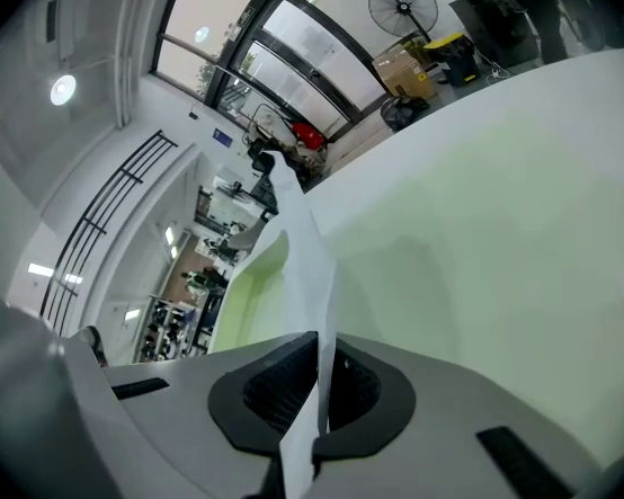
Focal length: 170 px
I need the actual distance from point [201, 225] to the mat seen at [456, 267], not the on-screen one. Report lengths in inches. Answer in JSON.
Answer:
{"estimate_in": 282.0}
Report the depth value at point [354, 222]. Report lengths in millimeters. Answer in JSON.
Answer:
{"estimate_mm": 220}
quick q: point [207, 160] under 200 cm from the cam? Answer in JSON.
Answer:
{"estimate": false}
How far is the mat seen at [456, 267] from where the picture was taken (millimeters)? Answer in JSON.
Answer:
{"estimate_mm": 105}
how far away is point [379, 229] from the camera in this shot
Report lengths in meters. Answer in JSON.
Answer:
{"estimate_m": 0.182}
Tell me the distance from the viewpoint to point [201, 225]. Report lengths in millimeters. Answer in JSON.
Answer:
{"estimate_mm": 5773}
